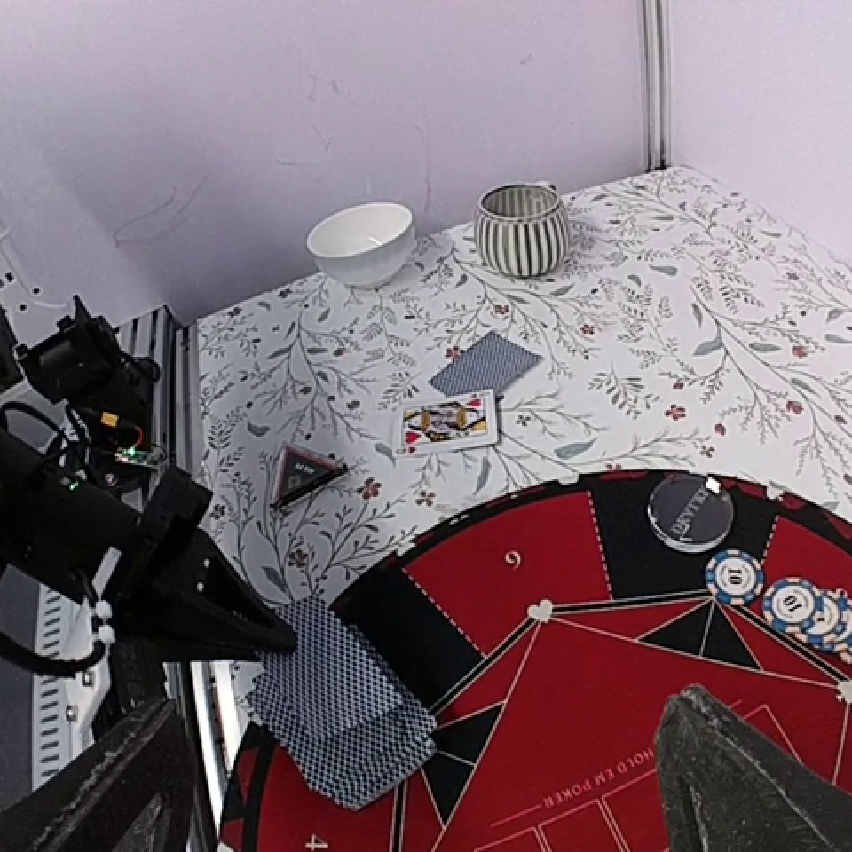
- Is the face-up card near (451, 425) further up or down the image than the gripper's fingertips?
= up
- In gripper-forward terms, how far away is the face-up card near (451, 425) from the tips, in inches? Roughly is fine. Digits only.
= 15
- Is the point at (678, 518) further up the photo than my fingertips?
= yes
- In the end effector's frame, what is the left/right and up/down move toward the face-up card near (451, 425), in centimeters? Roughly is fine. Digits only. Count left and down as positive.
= [-3, 12]
